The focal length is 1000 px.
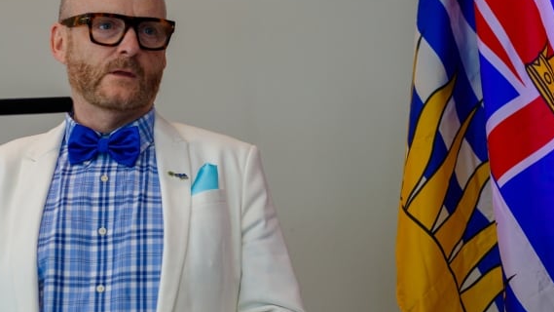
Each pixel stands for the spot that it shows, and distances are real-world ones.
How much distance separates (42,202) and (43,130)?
964 mm

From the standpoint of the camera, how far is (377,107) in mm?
3077

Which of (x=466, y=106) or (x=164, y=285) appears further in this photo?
(x=466, y=106)

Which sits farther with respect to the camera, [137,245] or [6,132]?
[6,132]

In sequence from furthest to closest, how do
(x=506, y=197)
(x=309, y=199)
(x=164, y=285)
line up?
(x=309, y=199)
(x=506, y=197)
(x=164, y=285)

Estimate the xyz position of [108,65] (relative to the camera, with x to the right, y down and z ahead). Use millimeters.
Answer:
(-383, -205, 2272)

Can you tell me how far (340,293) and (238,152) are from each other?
0.84 m

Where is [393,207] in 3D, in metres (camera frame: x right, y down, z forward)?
(0.35, 0.16, 3.05)

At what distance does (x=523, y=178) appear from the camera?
247 centimetres

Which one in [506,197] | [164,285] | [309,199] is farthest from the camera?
[309,199]

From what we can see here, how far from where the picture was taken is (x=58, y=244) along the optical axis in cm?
214

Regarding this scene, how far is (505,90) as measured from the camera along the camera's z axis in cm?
253

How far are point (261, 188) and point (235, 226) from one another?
12 centimetres

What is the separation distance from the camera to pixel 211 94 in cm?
309

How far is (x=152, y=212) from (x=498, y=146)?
89 cm

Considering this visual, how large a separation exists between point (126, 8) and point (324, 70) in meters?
0.94

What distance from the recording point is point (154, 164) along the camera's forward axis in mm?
2291

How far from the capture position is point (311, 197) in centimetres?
304

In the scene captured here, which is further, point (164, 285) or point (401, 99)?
point (401, 99)

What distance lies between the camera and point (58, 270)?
2119mm

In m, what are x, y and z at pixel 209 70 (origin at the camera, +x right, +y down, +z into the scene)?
(-0.21, -0.26, 3.10)

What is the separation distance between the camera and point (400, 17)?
311 cm

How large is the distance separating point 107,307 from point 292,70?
122 cm
